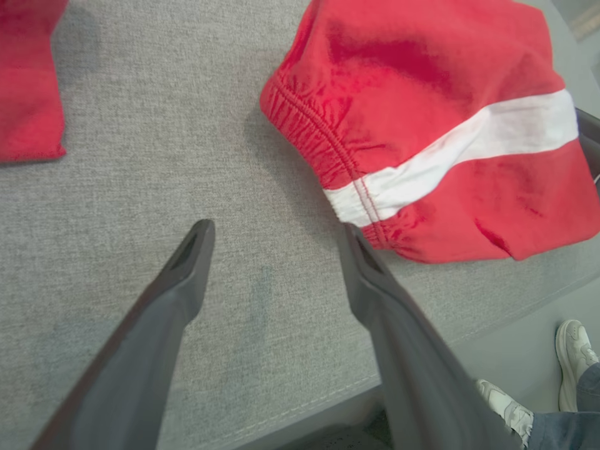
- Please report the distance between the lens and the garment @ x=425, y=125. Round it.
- 6 inches
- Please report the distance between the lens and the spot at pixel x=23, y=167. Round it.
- 4 inches
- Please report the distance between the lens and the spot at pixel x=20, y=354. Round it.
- 4 inches
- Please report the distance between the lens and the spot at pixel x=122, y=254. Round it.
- 5 inches
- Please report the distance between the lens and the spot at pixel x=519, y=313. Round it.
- 11 inches
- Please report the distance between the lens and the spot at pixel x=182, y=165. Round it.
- 5 inches
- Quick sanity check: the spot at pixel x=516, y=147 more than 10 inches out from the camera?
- no
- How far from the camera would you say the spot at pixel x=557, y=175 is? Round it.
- 8 inches
